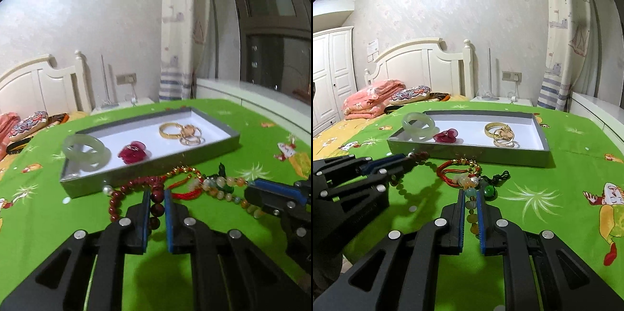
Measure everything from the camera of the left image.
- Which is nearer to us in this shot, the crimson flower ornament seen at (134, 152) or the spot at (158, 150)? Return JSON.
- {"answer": "crimson flower ornament seen at (134, 152)"}
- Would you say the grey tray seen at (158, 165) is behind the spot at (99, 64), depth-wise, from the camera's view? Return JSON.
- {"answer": false}
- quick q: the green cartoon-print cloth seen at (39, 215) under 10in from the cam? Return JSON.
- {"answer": true}
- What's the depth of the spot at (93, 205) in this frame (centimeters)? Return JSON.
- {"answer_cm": 17.0}
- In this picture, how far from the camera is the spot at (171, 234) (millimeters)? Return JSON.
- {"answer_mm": 70}
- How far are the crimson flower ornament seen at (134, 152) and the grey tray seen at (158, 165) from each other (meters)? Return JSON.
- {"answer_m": 0.046}
